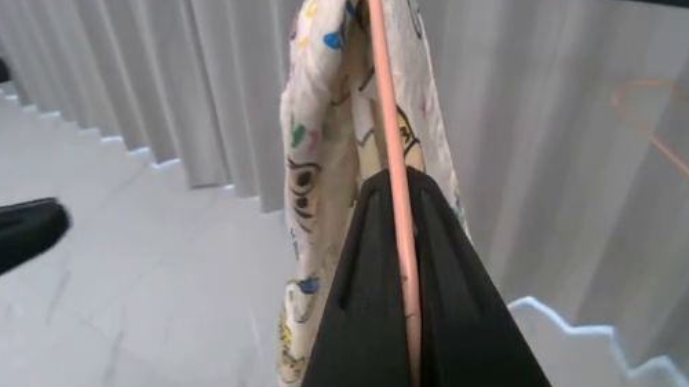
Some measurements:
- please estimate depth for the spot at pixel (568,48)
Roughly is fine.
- Maybe 99 centimeters.
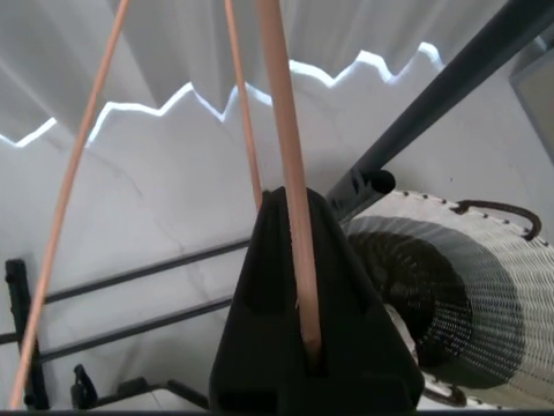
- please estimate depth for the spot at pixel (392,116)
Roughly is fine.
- Maybe 124 centimeters.
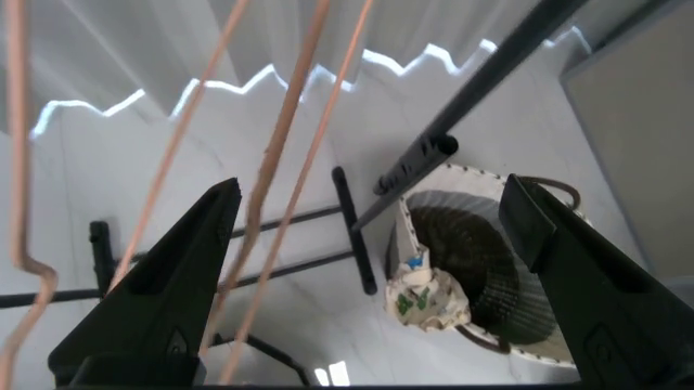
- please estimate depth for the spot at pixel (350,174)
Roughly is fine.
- Maybe 116 centimeters.
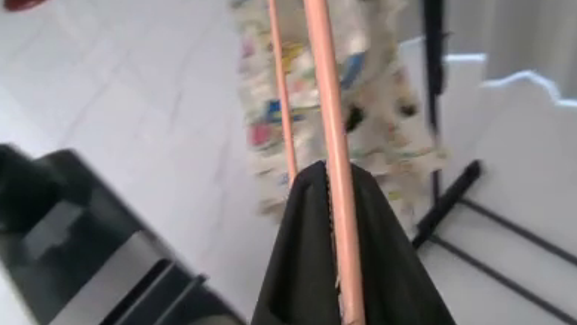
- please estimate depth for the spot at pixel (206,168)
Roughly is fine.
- Maybe 171 centimeters.
